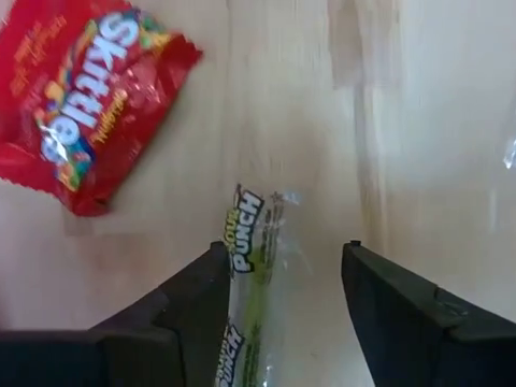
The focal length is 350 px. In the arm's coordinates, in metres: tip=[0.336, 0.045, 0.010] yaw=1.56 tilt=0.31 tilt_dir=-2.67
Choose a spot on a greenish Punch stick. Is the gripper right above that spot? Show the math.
Greenish Punch stick: pixel (251, 239)
Spot straight below the gripper: (290, 246)
Offset right in the picture ≈ -0.014 m
Offset up in the picture ≈ 0.004 m
Picture right, in the arm's axes = (cos(yaw), sin(yaw)) = (cos(1.56), sin(1.56)) = (0.011, 1.000)
Picture up, in the arm's axes = (-sin(yaw), cos(yaw)) = (-1.000, 0.011)
Move = offset right × picture right + offset up × picture up = -0.014 × (0.011, 1.000) + 0.004 × (-1.000, 0.011) = (-0.004, -0.014) m
Goal = tip + move = (0.336, 0.045) + (-0.004, -0.014) = (0.332, 0.031) m
Distance to move = √((-0.004)² + (-0.014)²) = 0.015 m
Lined up (within 0.02 m)? 0.015 < 0.02, so yes
